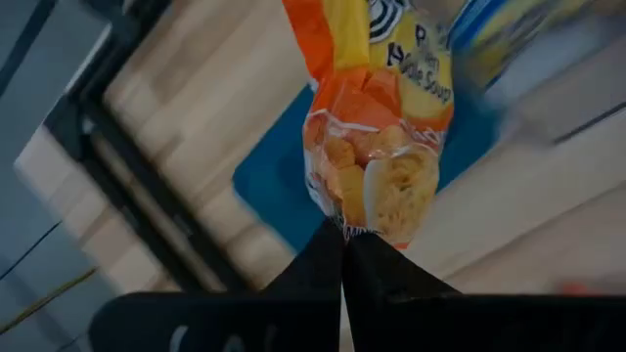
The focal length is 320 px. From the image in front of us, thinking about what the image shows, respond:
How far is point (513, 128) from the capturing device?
0.862ft

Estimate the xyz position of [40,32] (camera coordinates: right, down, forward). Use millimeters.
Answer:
(-1124, -600, 1283)

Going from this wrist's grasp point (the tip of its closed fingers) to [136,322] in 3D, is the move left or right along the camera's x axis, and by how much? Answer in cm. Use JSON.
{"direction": "left", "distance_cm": 3.0}

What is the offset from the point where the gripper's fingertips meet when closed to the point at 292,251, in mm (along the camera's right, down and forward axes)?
(-29, 42, 156)

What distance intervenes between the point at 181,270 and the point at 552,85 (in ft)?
1.327

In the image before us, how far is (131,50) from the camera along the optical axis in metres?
0.321

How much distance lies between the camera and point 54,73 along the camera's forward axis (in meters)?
1.313

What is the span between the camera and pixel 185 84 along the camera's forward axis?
1.059ft

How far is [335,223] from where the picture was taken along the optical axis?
0.098m

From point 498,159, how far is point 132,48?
36.7cm

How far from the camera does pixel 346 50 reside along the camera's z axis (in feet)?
0.318

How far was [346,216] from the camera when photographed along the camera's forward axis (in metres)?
0.089

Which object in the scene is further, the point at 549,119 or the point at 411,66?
the point at 549,119

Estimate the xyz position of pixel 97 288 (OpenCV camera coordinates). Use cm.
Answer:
(-106.9, 53.7, 153.6)

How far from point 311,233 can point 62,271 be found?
1.862 m

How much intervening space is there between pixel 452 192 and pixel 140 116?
0.331 m

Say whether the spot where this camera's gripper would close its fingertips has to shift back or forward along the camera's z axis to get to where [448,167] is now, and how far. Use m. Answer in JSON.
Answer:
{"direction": "forward", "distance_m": 0.113}

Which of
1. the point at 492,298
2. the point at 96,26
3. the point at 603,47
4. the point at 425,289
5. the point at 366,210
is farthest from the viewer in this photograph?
the point at 96,26

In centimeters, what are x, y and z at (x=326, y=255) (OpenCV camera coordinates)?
(0.3, 1.8, 7.5)

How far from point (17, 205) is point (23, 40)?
79.0 cm

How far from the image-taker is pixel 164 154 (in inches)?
13.71

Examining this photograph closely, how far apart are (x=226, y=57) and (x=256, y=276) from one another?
0.772 ft

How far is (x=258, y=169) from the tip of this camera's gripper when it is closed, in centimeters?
16.3

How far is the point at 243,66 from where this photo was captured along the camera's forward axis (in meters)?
0.304

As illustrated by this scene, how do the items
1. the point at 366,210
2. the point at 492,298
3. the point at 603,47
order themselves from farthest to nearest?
1. the point at 603,47
2. the point at 366,210
3. the point at 492,298

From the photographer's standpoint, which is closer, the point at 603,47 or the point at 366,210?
the point at 366,210
